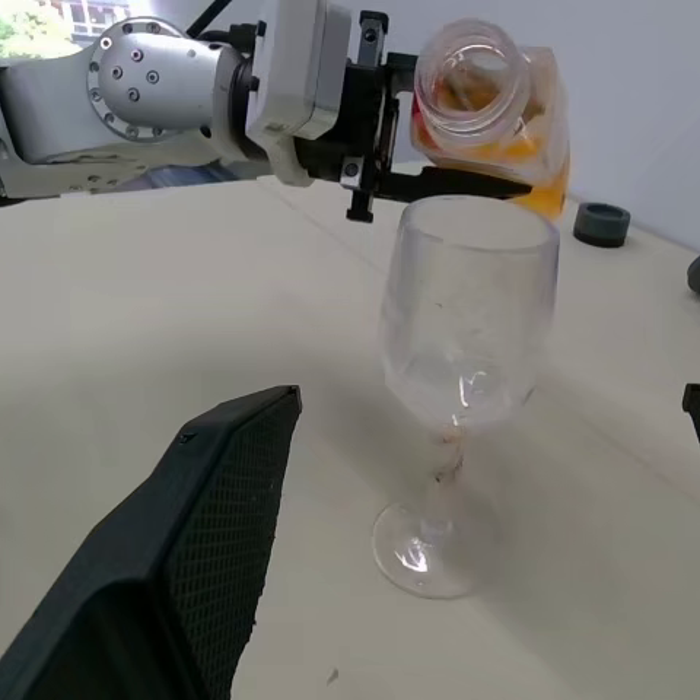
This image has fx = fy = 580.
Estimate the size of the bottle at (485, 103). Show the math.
Physical size ~ 7.3 cm
Edge pixels: (416, 71), (567, 141)
Size in the image = sqrt((567 - 416)**2 + (141 - 71)**2) = 166 px
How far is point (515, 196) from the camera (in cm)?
26.6
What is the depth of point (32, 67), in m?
0.263
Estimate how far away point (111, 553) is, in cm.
5.8
